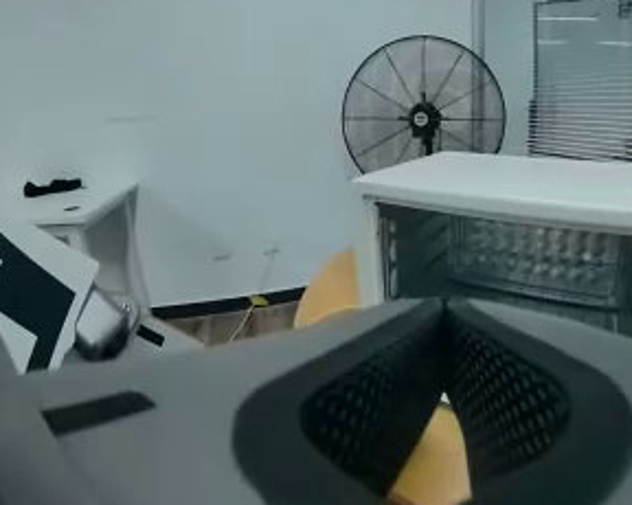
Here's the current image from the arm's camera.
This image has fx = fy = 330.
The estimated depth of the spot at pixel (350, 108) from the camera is 1.43 meters.
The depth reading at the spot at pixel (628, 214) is 0.19 meters.
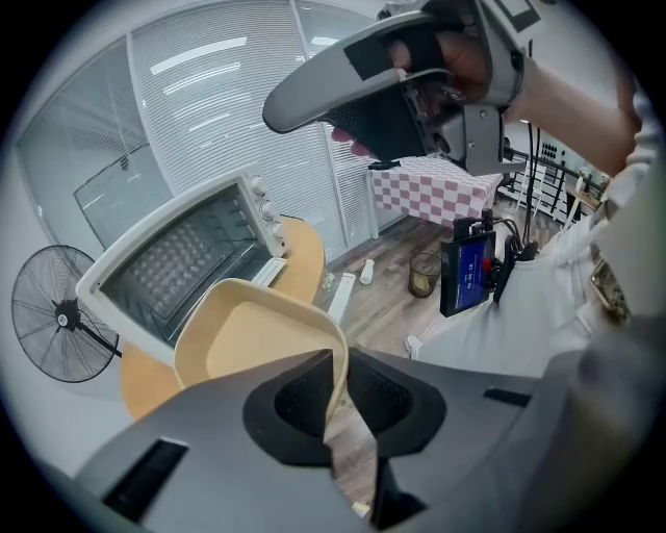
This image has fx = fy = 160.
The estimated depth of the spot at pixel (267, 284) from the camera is 0.36 meters.
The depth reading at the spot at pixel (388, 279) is 1.28 meters.
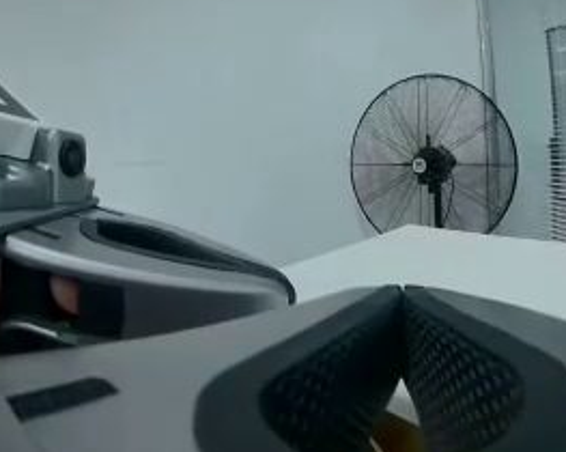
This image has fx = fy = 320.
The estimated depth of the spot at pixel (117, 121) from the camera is 1.71 meters.
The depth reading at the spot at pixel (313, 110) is 1.62 meters.
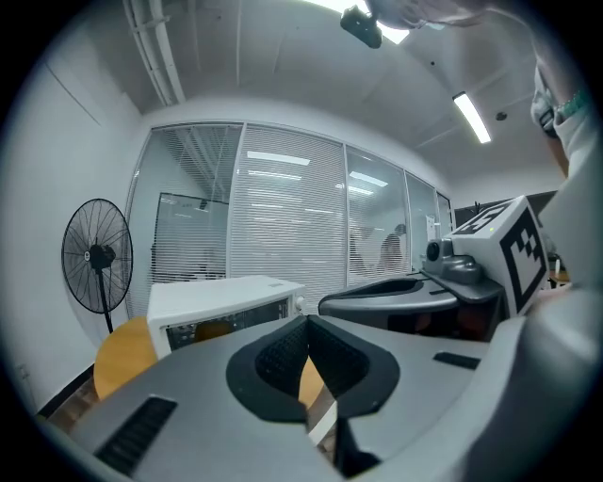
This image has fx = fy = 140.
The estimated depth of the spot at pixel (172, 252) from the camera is 0.94 meters.
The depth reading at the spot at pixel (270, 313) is 0.44 meters.
